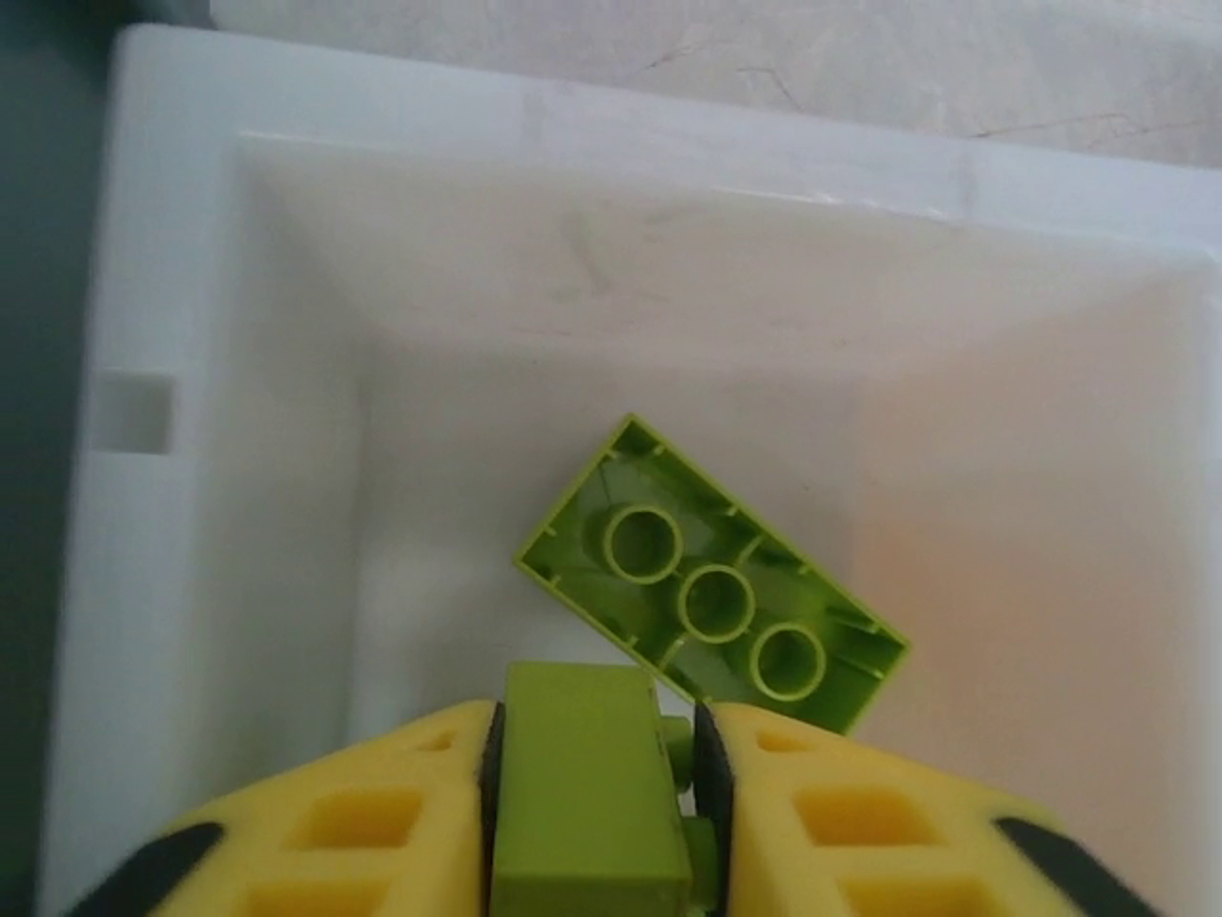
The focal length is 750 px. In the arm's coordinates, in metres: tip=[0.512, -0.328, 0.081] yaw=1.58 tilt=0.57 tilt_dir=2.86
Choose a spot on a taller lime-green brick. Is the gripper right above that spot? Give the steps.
Taller lime-green brick: at (592, 845)
Spot straight below the gripper: (606, 744)
Offset right in the image: about -0.005 m
Offset up in the image: about -0.003 m
Image right, in the arm's axes = (cos(yaw), sin(yaw)) = (cos(1.58), sin(1.58)) = (-0.009, 1.000)
Image up, in the arm's axes = (-sin(yaw), cos(yaw)) = (-1.000, -0.009)
Move = offset right * image right + offset up * image up = -0.005 * (-0.009, 1.000) + (-0.003) * (-1.000, -0.009) = (0.003, -0.005) m
New position = tip + move = (0.512, -0.328) + (0.003, -0.005) = (0.515, -0.333) m
Length of the move = sqrt(0.003^2 + (-0.005)^2) = 0.006 m
Lined up (within 0.02 m)? 0.006 < 0.02, so yes
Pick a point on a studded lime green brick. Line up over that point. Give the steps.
Studded lime green brick: at (646, 549)
Spot straight below the gripper: (606, 744)
Offset right in the image: about 0.013 m
Offset up in the image: about 0.024 m
Image right, in the arm's axes = (cos(yaw), sin(yaw)) = (cos(1.58), sin(1.58)) = (-0.009, 1.000)
Image up, in the arm's axes = (-sin(yaw), cos(yaw)) = (-1.000, -0.009)
Move = offset right * image right + offset up * image up = 0.013 * (-0.009, 1.000) + 0.024 * (-1.000, -0.009) = (-0.024, 0.013) m
New position = tip + move = (0.512, -0.328) + (-0.024, 0.013) = (0.488, -0.315) m
Length of the move = sqrt((-0.024)^2 + 0.013^2) = 0.027 m
Lined up already (within 0.02 m)? 0.027 >= 0.02, so no
